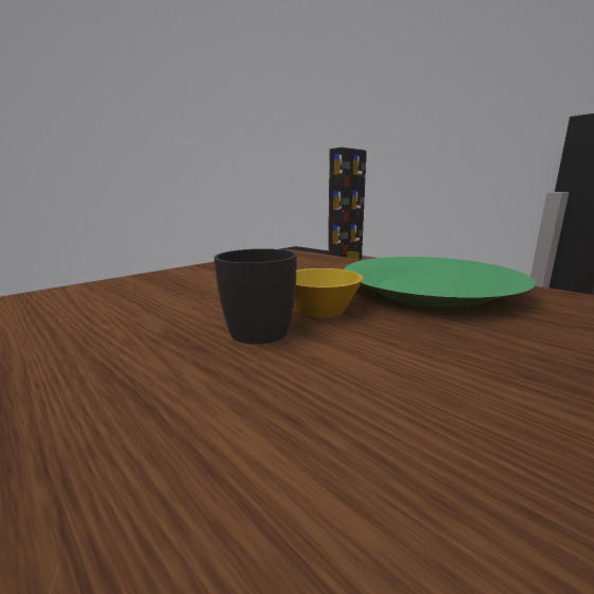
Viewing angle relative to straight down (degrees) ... 73
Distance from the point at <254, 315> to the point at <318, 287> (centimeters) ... 7.1
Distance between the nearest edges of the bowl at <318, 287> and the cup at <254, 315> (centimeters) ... 0.9
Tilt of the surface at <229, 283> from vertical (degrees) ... 3
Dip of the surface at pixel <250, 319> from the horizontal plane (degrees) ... 80
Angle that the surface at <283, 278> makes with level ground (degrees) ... 87
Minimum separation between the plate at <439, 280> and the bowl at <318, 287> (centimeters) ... 1.0
